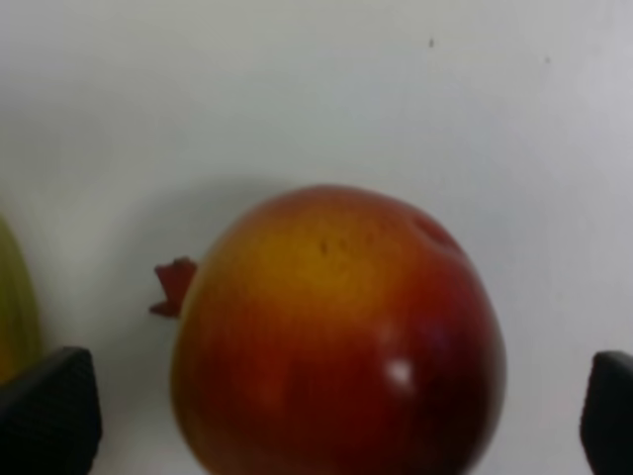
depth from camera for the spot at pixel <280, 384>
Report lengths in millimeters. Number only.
112
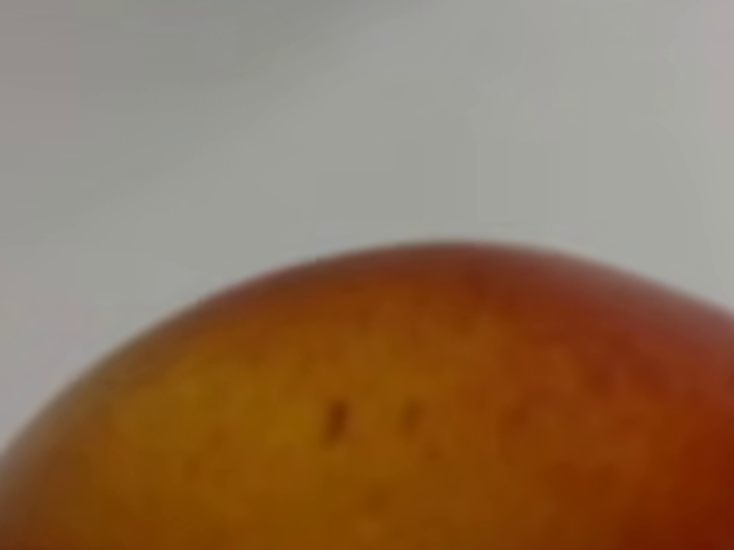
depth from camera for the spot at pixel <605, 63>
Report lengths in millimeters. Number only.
296
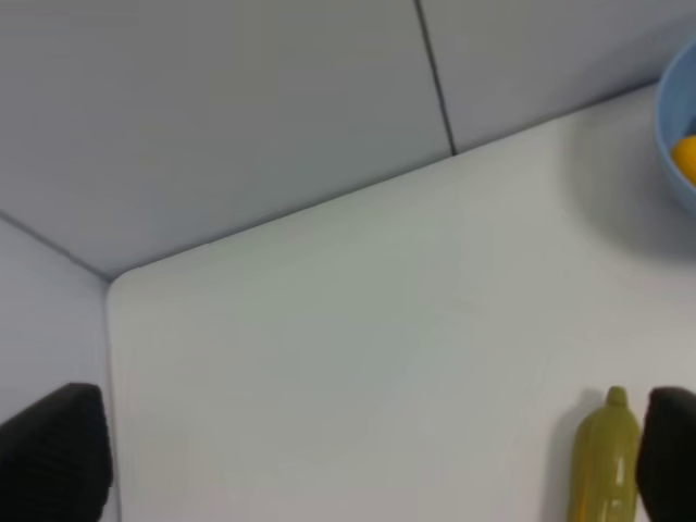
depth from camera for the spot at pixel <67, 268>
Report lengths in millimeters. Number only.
677
